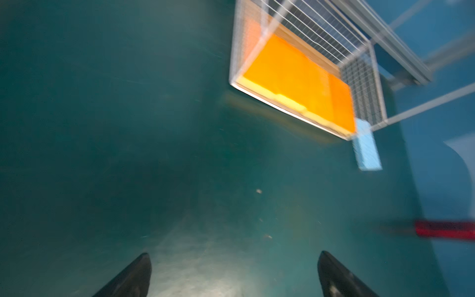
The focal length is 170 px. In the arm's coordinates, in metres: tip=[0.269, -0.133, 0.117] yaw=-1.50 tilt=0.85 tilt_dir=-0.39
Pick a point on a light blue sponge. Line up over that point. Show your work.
Light blue sponge: at (365, 147)
Going straight down, the gripper lands at: (189, 237)
Error right in the picture ≈ 0.386 m
Error up in the picture ≈ 0.156 m
Picture right, in the arm's axes = (cos(yaw), sin(yaw)) = (cos(-1.50), sin(-1.50)) = (0.071, -0.997)
Picture up, in the arm's axes = (-sin(yaw), cos(yaw)) = (0.997, 0.071)
Move = error right × picture right + error up × picture up = 0.386 × (0.071, -0.997) + 0.156 × (0.997, 0.071) = (0.183, -0.374) m
New position = tip + move = (0.269, -0.133) + (0.183, -0.374) = (0.452, -0.507) m
Length of the move = √(0.183² + (-0.374)²) = 0.416 m
Lined up to begin with (within 0.02 m)? 0.416 ≥ 0.02, so no
